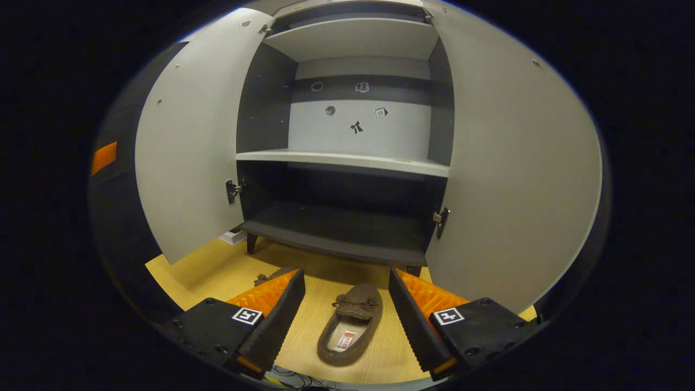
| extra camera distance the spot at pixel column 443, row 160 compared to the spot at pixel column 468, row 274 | 19.4 centimeters |
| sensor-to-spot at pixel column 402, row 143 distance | 54.8 centimeters |
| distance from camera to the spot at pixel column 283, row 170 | 61.8 centimeters |
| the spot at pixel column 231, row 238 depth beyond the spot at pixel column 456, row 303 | 38.7 centimeters |
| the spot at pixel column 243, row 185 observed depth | 42.4 centimeters |
